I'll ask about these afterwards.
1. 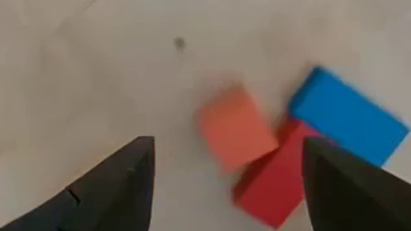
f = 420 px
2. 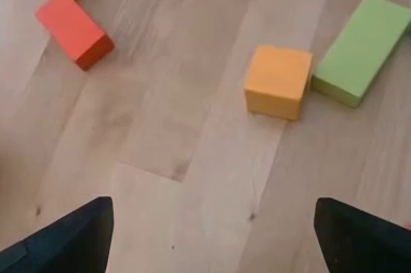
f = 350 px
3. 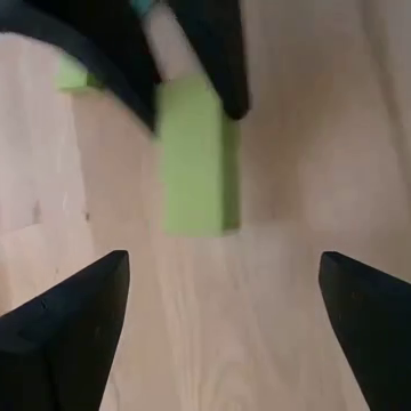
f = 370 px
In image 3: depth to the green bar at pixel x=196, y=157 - 6 inches
